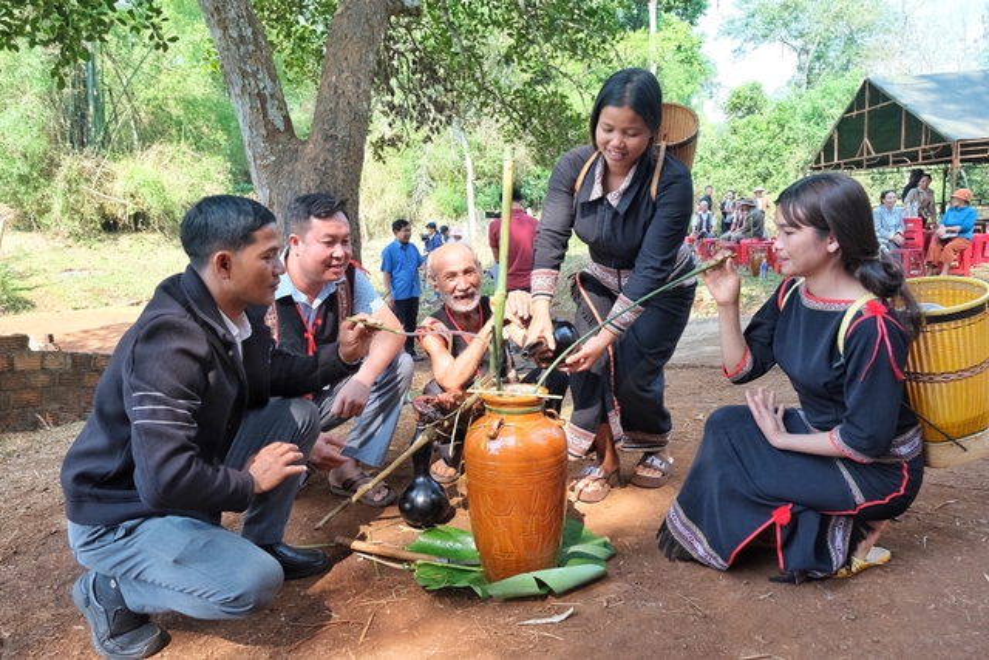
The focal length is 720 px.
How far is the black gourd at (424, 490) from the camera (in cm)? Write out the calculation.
Opposite edges: (412, 454), (434, 526)
True size ~ 29.2 cm
Size in the image = sqrt((434 - 412)**2 + (526 - 454)**2) = 75 px
Distance from the camera = focal length * true size / size in the image = 720 * 29.2 / 75 = 280.3 cm
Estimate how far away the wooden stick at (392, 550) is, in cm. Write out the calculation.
Opposite edges: (334, 540), (436, 561)
True size ~ 36.9 cm
Size in the image = sqrt((436 - 334)**2 + (561 - 540)**2) = 104 px
Distance from the camera = focal length * true size / size in the image = 720 * 36.9 / 104 = 255.5 cm
